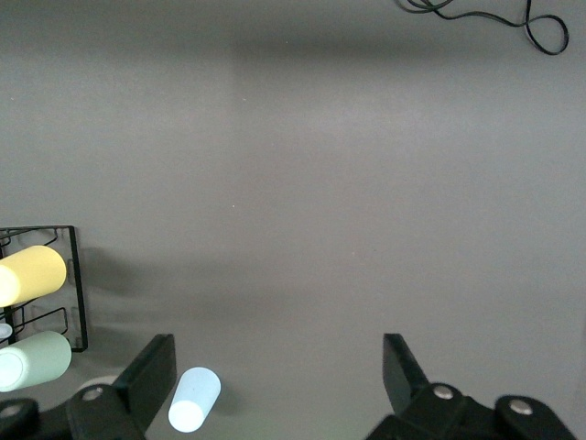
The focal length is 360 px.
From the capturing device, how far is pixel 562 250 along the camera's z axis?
0.60 m

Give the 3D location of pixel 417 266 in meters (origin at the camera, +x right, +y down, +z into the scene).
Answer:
(0.209, 0.077, 0.607)

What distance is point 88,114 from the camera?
56.6 centimetres

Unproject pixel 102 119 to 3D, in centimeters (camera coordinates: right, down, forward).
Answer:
(-31.2, -16.4, 56.7)

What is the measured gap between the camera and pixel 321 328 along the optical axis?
62.8cm

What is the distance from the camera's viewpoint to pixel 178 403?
1.850 ft

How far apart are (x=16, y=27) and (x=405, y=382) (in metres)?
0.72

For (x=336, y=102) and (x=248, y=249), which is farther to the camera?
(x=248, y=249)

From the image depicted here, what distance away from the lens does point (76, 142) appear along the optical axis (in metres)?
0.57

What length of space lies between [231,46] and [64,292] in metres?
0.51

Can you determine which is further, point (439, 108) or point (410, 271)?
point (410, 271)

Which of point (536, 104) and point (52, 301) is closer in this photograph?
point (536, 104)

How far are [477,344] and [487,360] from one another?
0.04 metres

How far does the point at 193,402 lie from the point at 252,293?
7.67 inches

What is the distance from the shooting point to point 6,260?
474 mm

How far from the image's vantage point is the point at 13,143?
1.885 feet

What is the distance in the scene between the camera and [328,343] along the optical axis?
24.90 inches

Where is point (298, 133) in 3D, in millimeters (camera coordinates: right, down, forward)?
(4, -141, 569)

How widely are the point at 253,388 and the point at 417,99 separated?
1.891ft

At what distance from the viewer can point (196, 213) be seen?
0.59 m

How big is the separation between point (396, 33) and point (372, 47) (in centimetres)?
4.2
